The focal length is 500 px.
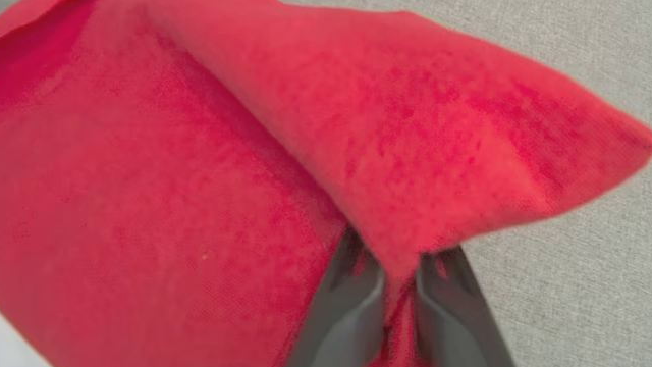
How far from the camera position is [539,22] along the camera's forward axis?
0.993 ft

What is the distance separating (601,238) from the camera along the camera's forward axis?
0.257m

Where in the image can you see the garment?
[157,211]

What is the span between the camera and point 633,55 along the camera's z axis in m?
0.314

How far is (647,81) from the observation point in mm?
308

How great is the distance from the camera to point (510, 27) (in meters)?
0.295
